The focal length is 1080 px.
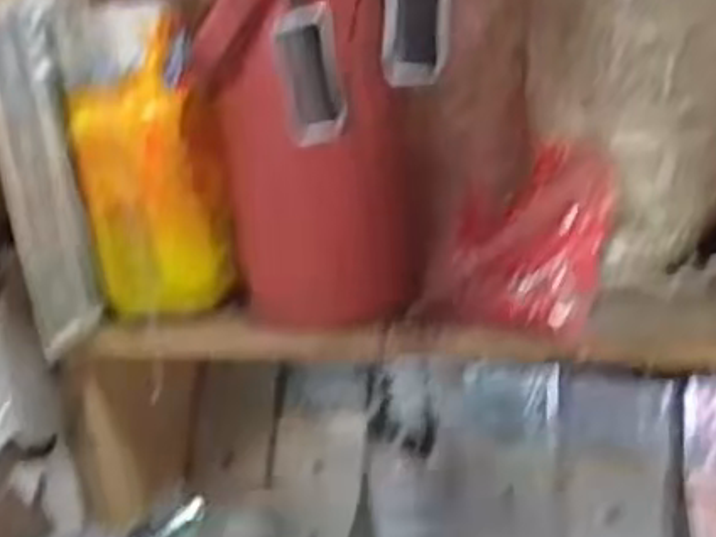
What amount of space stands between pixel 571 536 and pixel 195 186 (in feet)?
0.890

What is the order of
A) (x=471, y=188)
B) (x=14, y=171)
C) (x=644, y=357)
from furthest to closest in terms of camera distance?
(x=471, y=188) → (x=14, y=171) → (x=644, y=357)

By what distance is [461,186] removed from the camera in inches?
22.92

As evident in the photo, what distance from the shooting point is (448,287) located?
52.4 centimetres

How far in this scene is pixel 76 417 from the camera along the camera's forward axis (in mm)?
642

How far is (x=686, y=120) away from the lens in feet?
1.756

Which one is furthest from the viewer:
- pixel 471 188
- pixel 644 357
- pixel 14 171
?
pixel 471 188

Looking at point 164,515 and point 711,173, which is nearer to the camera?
point 711,173

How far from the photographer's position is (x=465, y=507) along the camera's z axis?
0.603 m

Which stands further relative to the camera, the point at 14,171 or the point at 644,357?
the point at 14,171

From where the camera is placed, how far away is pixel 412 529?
62.9 centimetres

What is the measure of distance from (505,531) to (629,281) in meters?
0.152

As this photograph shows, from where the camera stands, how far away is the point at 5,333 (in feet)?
1.976

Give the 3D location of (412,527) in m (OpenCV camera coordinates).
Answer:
(0.032, 0.152, 0.628)

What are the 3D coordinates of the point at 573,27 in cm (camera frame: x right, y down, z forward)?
(10.8, -12.1, 54.3)

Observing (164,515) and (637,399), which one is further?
(164,515)

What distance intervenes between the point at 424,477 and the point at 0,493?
238 mm

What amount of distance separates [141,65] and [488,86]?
183mm

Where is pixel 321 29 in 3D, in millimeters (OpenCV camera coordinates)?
(-16, -102, 463)

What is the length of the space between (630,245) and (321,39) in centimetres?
19.5

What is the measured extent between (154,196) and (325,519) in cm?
23.1

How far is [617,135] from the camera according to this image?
53.7 centimetres

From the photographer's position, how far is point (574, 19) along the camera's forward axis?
1.771ft
